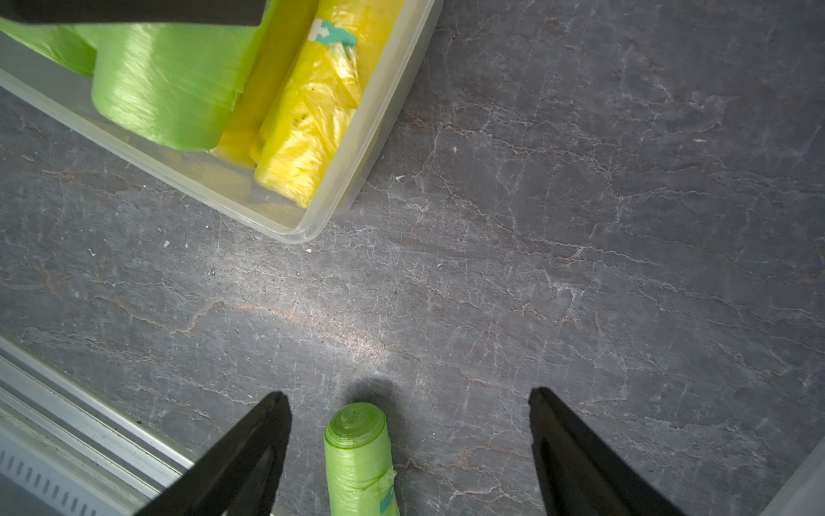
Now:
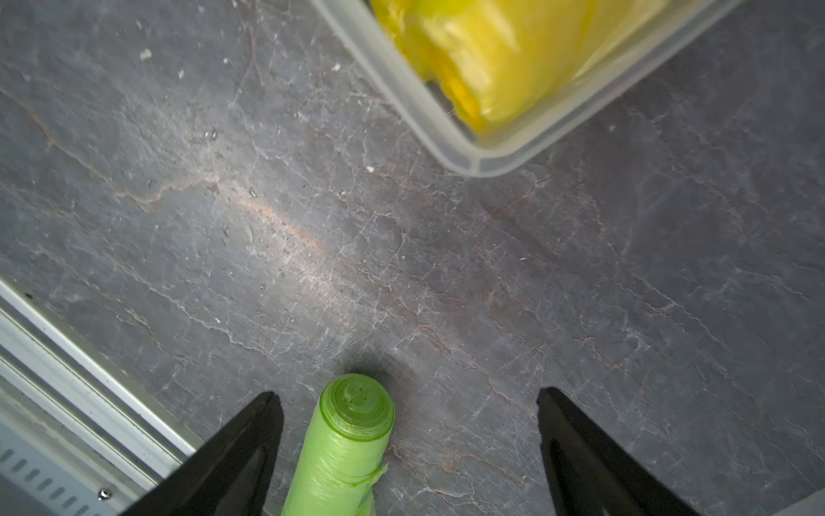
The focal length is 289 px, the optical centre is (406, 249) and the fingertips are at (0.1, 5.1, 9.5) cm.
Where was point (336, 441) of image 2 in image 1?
[340, 455]
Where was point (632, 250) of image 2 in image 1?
[520, 222]
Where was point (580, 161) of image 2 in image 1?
[445, 180]
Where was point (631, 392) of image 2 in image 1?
[592, 337]
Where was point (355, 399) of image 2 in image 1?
[348, 420]
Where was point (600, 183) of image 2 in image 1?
[467, 187]
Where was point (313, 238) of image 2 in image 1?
[290, 312]
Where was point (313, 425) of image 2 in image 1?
[326, 453]
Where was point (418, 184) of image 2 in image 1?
[342, 246]
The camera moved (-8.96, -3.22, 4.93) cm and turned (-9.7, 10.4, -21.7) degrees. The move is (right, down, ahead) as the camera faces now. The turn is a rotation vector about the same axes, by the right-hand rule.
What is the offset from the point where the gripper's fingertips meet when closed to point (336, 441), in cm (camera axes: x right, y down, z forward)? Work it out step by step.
Same point in image 1: (340, 455)
Lens distortion: small
Corrected for the turn = (340, 455) rotated by (9.7, -10.4, 21.7) degrees = (228, 356)
Shift in x = 228 − 336 = -108 px
Pixels from centre = 228 − 406 = -178 px
Depth = (focal length × move right − pixels from centre × move ahead) ÷ shift = (289 × (-8.96) − (-178) × 4.93) ÷ (-108) = (-2589.44 − (-877.54)) ÷ (-108) = -1711.9 ÷ (-108) = 15.9 cm
Right of the camera ≈ -3.8 cm
Down from the camera ≈ 9.9 cm
Offset = (right, down, depth) − fingertips = (-3.8, 9.9, 15.9) − (0.1, 5.1, 9.5) = (-3.9, 4.8, 6.4) cm
Between the fingers? no
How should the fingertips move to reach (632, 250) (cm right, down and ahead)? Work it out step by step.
Same point in image 1: (520, 222)
Lens distortion: small
Corrected for the turn = (520, 222) rotated by (9.7, -10.4, 21.7) degrees = (476, 209)
Shift in x = 476 − 632 = -156 px
Pixels from centre = 476 − 406 = 70 px
Depth = (focal length × move right − pixels from centre × move ahead) ÷ shift = (289 × (-8.96) − 70 × 4.93) ÷ (-156) = (-2589.44 − 345.1) ÷ (-156) = -2934.54 ÷ (-156) = 18.8 cm
Right of the camera = (x − centre x) × depth ÷ focal length = (632 − 406) × 18.8 ÷ 289 = 14.7 cm
Down from the camera = (y − centre y) × depth ÷ focal length = (250 − 249) × 18.8 ÷ 289 = 0.1 cm
Offset = (right, down, depth) − fingertips = (14.7, 0.1, 18.8) − (0.1, 5.1, 9.5) = (14.6, -5.0, 9.3) cm
Between the fingers? no
